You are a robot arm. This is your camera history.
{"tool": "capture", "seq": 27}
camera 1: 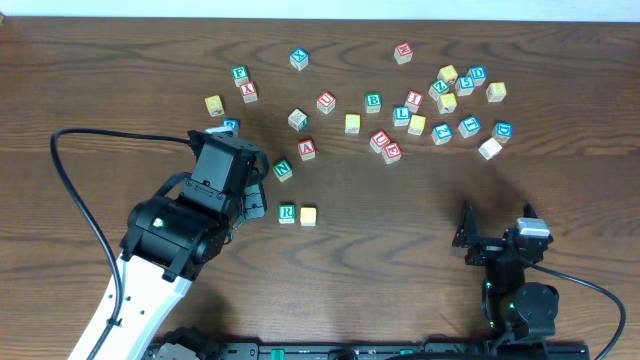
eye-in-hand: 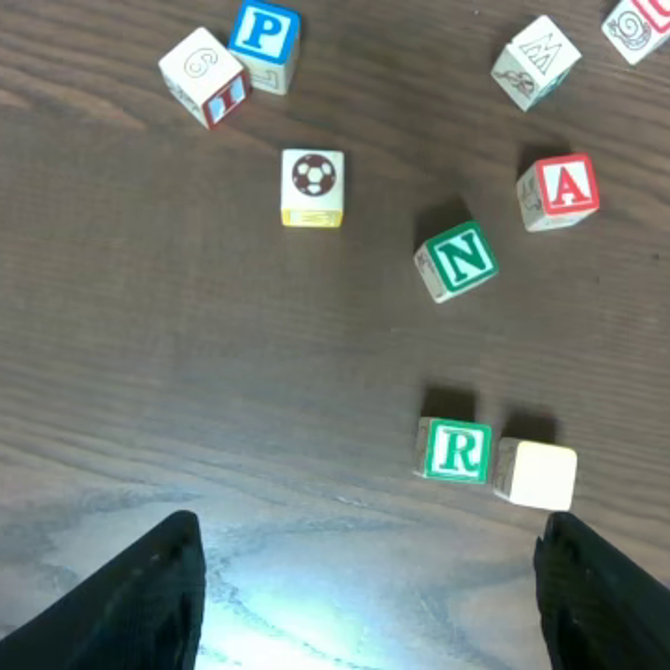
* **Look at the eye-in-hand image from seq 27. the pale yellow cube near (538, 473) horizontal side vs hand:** right
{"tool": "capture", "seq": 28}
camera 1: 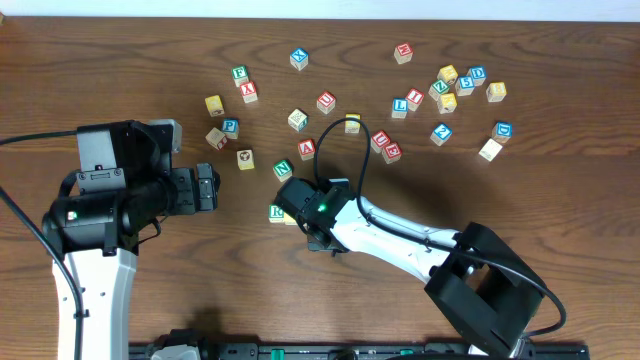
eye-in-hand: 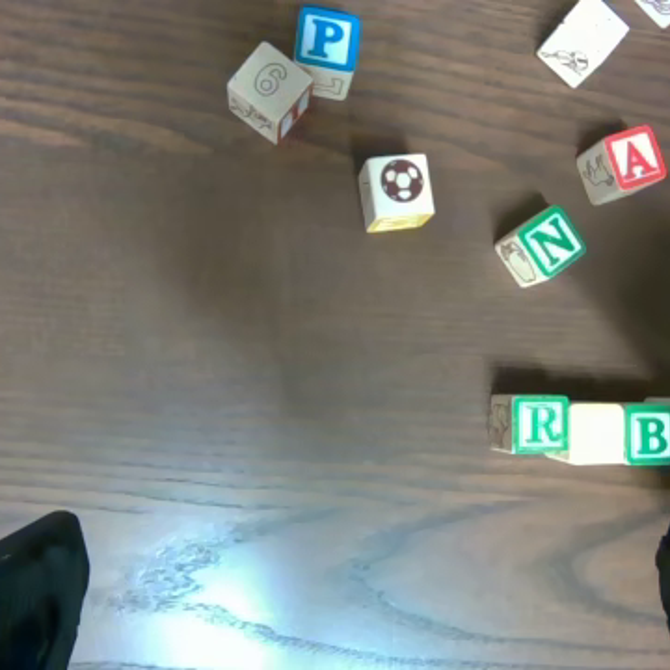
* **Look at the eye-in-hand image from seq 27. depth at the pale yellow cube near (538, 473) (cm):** 29
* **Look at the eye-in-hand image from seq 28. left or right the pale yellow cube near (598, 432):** right
